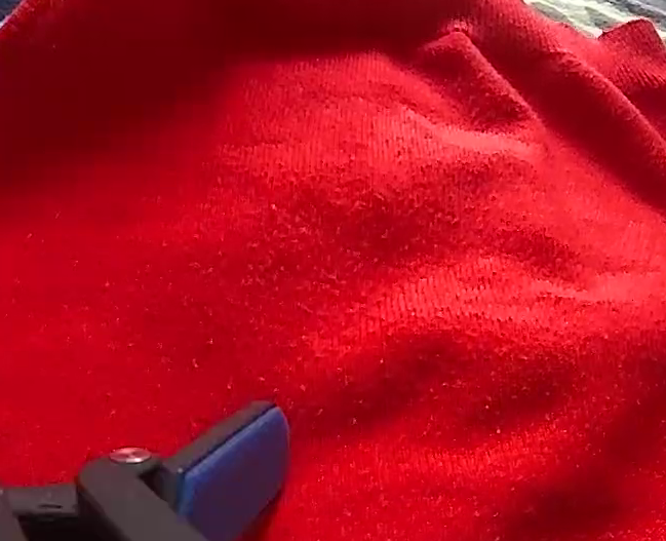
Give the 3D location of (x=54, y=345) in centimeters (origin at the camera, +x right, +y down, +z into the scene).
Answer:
(-5.8, 1.5, 15.0)

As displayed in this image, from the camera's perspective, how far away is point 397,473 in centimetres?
15.0

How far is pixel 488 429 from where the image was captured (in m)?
0.161

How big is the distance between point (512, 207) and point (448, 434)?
8.3 cm

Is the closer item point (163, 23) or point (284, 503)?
point (284, 503)

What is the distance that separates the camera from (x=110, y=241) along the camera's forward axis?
0.172 meters

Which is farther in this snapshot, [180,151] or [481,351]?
[180,151]

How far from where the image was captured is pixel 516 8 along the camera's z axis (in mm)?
290

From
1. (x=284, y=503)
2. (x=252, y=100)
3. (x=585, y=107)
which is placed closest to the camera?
(x=284, y=503)

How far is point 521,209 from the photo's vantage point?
217 mm

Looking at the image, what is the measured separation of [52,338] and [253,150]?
0.080m

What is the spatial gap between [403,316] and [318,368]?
0.026 metres

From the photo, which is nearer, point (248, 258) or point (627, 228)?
point (248, 258)

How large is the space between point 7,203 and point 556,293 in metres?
0.140

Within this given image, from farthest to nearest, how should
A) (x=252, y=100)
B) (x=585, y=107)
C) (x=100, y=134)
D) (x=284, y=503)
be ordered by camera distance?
(x=585, y=107)
(x=252, y=100)
(x=100, y=134)
(x=284, y=503)

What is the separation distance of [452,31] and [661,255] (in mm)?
115

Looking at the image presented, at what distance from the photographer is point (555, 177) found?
23.9 centimetres

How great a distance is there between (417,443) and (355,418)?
0.014 metres

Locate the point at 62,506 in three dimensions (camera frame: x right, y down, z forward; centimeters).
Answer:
(-3.7, 3.1, 9.5)

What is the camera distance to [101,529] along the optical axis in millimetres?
86

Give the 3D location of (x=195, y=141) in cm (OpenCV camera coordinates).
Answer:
(-3.8, -3.4, 20.3)

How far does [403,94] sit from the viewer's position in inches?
9.78

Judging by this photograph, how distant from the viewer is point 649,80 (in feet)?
0.956
